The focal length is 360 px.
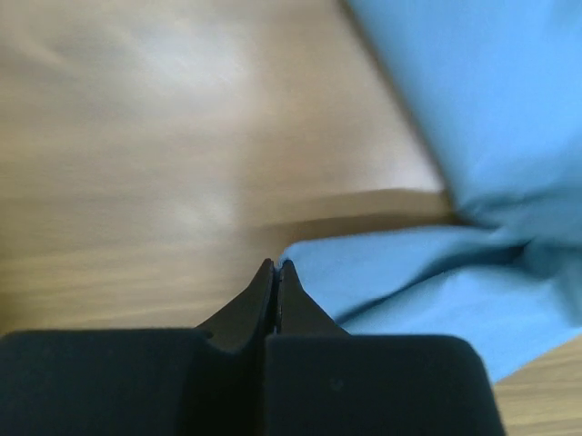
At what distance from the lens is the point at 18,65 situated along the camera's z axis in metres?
0.147

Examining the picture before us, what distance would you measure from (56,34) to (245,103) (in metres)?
0.080

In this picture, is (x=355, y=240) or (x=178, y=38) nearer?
(x=178, y=38)

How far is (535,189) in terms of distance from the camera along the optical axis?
0.556 ft

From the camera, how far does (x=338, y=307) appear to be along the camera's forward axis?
0.615ft

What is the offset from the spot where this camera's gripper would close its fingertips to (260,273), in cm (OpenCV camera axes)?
(-0.5, -0.1, -2.5)

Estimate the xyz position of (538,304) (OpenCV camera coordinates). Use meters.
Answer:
(0.127, 0.043, 0.183)

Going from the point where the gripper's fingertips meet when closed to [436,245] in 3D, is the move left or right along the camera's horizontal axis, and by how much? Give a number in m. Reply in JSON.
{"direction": "right", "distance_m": 0.077}

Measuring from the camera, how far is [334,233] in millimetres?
181

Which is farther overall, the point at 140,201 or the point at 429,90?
the point at 140,201

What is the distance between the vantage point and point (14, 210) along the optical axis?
17.2 centimetres

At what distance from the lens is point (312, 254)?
0.178 meters

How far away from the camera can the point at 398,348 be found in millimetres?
33

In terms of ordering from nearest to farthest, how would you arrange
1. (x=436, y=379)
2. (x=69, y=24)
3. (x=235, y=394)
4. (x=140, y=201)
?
(x=436, y=379), (x=235, y=394), (x=69, y=24), (x=140, y=201)

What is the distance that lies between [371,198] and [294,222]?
0.131ft

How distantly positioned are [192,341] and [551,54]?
0.181 meters

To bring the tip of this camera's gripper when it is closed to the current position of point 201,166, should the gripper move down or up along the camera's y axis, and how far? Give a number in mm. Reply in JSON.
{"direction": "up", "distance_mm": 45}

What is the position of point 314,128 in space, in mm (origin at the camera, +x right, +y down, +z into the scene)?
(9, -42, 160)

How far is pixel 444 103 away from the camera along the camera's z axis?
0.151 m

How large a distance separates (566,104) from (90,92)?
0.681 feet

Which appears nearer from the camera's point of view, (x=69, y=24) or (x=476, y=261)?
(x=69, y=24)

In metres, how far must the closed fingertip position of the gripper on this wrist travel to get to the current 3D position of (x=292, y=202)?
0.038

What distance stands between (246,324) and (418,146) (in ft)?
0.404

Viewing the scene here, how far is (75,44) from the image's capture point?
145 mm

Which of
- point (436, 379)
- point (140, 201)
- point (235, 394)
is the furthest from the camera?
point (140, 201)

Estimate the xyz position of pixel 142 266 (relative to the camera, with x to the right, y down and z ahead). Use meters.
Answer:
(-0.079, 0.023, 0.186)

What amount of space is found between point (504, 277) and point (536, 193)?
0.044 meters
